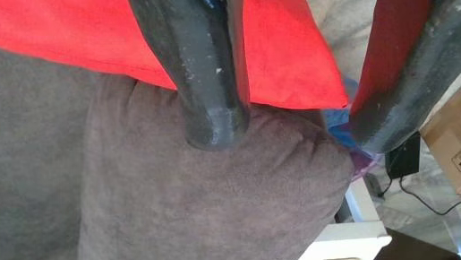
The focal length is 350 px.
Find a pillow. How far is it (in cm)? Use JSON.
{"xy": [191, 230], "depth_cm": 33.5}
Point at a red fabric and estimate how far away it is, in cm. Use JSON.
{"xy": [55, 4], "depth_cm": 21.6}
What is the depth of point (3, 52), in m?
0.33
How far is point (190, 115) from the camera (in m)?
0.08
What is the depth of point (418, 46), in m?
0.06
